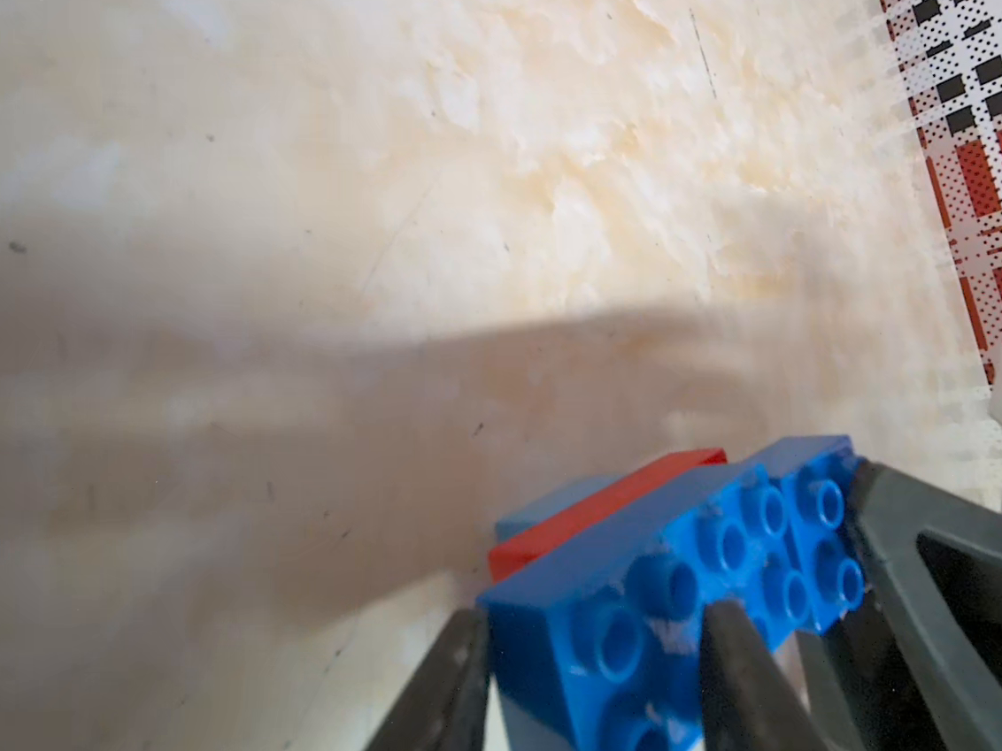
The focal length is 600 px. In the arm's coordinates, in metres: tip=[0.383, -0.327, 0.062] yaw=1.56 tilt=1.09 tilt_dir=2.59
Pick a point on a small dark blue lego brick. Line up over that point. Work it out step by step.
Small dark blue lego brick: pixel (596, 612)
Spot straight below the gripper: (591, 636)
Gap right in the picture ≈ -0.008 m
Gap up in the picture ≈ 0.004 m
Picture right, in the arm's axes = (cos(yaw), sin(yaw)) = (cos(1.56), sin(1.56)) = (0.011, 1.000)
Picture up, in the arm's axes = (-sin(yaw), cos(yaw)) = (-1.000, 0.011)
Move = gap right × picture right + gap up × picture up = -0.008 × (0.011, 1.000) + 0.004 × (-1.000, 0.011) = (-0.004, -0.008) m
Goal = tip + move = (0.383, -0.327) + (-0.004, -0.008) = (0.379, -0.335) m
Distance to move = √((-0.004)² + (-0.008)²) = 0.009 m
Lined up before the move (within 0.02 m)? 0.009 < 0.02, so yes
